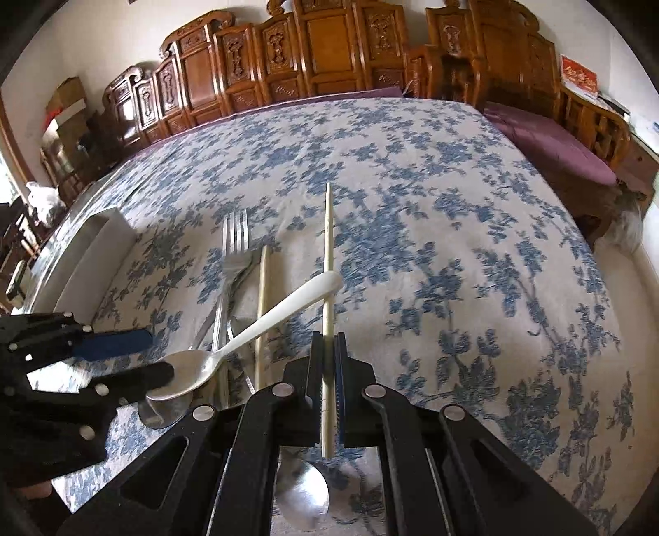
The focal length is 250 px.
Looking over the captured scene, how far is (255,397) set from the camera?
7.3cm

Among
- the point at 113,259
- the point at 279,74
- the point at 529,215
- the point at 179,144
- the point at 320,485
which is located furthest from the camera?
the point at 279,74

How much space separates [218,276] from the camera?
0.20m

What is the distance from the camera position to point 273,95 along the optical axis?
3.161 ft

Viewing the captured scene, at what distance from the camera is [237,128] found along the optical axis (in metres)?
0.45

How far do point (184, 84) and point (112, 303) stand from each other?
4.694ft

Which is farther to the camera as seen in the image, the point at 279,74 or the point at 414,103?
the point at 279,74

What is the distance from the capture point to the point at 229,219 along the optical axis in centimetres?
24.3

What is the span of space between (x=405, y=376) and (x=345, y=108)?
1.591 ft

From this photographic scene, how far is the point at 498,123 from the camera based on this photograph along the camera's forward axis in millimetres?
501

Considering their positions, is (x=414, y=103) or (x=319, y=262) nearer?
(x=319, y=262)

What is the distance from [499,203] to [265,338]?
0.24 m

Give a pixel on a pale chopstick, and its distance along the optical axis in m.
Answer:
[328, 231], 0.172 m

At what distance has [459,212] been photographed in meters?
0.20

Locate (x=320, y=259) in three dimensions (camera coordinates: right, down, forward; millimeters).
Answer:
(-6, -14, 190)

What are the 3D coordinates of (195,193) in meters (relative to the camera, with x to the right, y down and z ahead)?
(-0.180, -0.115, 0.299)

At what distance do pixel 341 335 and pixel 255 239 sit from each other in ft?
0.45

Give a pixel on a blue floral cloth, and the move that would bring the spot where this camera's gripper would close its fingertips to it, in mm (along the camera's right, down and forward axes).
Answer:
(412,172), offset (89, -149, 116)

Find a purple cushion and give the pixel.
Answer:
(552, 139)

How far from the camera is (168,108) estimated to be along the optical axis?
1.02 meters
